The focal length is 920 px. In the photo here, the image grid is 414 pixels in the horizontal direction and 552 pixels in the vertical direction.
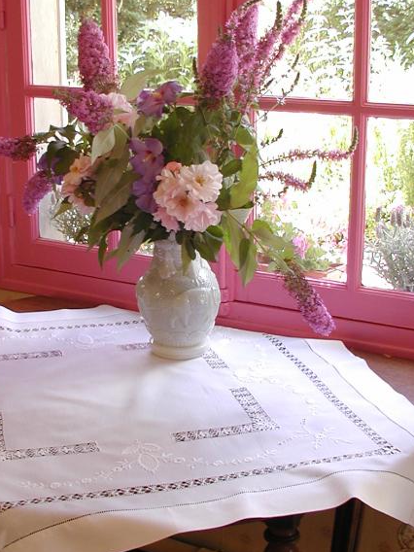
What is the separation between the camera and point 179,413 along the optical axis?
5.64 ft

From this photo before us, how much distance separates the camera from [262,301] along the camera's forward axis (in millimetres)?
2228

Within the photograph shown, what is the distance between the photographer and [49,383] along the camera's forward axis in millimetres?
1847

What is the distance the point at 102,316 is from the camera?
7.40ft

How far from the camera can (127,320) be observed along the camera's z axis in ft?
7.29

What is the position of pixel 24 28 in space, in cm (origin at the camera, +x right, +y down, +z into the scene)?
(-48, -65, 240)

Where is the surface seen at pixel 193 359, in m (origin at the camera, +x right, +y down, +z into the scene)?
(-0.03, 0.18, 1.96)

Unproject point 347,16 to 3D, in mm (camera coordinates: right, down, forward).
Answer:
(307, -568, 2014)

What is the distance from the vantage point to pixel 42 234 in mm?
2559

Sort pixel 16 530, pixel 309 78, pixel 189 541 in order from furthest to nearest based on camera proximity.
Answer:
pixel 189 541 → pixel 309 78 → pixel 16 530

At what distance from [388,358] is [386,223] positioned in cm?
30

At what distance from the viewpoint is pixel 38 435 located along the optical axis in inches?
64.6

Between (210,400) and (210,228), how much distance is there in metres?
0.33

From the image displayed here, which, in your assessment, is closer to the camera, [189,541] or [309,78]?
[309,78]

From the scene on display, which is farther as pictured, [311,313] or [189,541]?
[189,541]

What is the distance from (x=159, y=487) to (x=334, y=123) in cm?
96

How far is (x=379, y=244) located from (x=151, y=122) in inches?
25.9

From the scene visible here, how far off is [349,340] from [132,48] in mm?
888

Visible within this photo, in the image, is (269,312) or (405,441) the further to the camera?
(269,312)

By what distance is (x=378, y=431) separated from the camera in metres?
1.68

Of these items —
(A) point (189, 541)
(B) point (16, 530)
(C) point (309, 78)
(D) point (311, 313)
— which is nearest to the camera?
(B) point (16, 530)

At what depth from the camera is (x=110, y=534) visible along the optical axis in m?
1.41

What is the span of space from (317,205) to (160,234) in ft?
1.63
